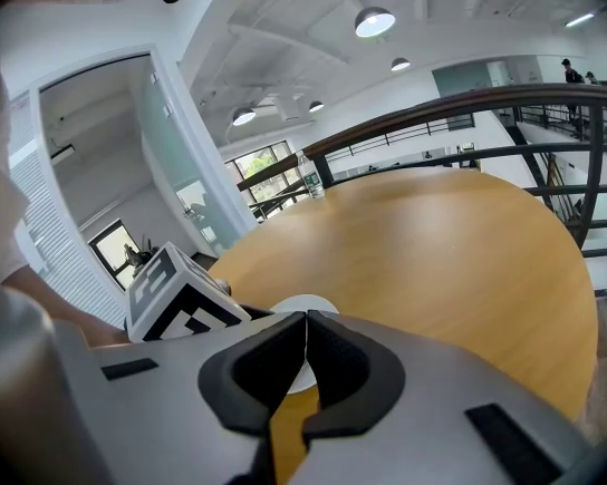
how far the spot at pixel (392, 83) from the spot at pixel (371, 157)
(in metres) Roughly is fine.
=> 2.61 m
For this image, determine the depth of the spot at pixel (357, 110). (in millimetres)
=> 4599 mm
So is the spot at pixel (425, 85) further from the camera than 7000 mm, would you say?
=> No
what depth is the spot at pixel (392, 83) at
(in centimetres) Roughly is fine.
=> 349 cm
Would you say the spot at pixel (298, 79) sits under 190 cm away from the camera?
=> No
